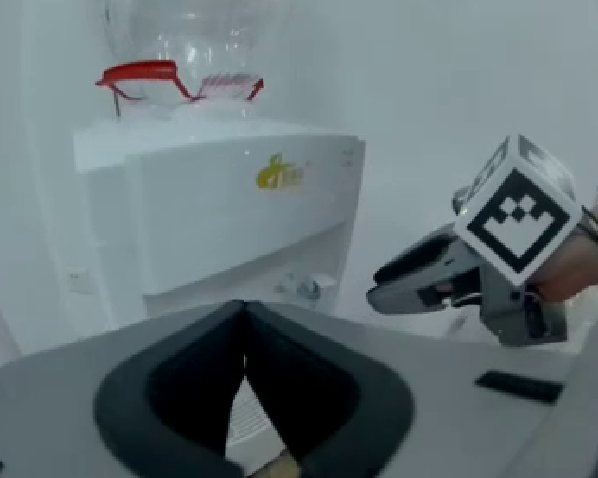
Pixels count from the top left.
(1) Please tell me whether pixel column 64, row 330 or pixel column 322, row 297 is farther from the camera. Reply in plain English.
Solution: Looking at pixel column 64, row 330 and pixel column 322, row 297, the one further back is pixel column 64, row 330.
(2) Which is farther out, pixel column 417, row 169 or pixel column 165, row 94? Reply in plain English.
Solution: Between pixel column 417, row 169 and pixel column 165, row 94, the object deeper in the scene is pixel column 417, row 169.
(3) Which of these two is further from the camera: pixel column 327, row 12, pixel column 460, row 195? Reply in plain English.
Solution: Of pixel column 327, row 12 and pixel column 460, row 195, the one farther from the camera is pixel column 327, row 12.
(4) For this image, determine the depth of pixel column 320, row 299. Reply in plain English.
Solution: Seen from the camera, pixel column 320, row 299 lies at a depth of 0.305 m.
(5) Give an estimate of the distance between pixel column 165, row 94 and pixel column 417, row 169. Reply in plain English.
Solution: The estimated distance from pixel column 417, row 169 to pixel column 165, row 94 is 0.570 m.
